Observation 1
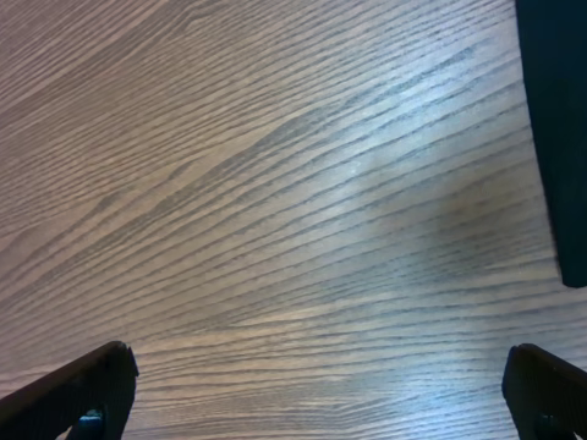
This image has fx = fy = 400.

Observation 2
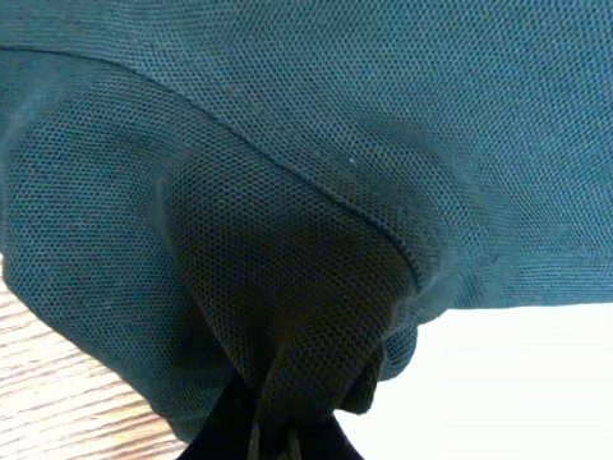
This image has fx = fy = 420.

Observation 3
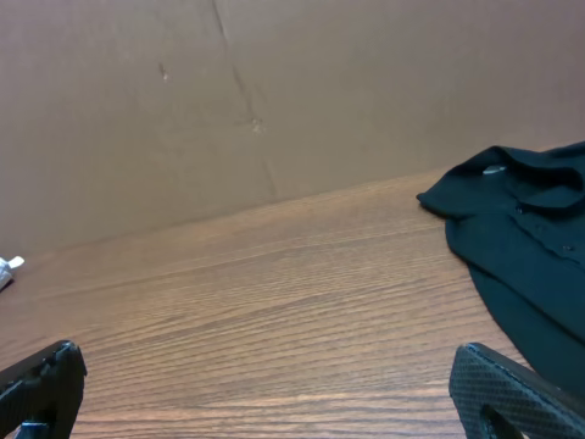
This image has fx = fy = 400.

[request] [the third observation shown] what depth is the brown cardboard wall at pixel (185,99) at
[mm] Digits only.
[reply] 565
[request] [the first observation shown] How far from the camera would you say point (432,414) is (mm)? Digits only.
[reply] 252
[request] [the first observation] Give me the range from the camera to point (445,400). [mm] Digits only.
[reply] 247
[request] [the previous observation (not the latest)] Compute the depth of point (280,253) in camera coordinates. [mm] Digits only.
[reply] 81
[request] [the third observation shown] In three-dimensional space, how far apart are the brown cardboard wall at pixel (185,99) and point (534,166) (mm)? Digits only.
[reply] 453
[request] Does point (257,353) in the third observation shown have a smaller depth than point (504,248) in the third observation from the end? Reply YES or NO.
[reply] NO
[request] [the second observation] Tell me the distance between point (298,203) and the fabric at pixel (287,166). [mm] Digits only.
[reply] 8
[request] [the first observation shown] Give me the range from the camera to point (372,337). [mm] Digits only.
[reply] 257
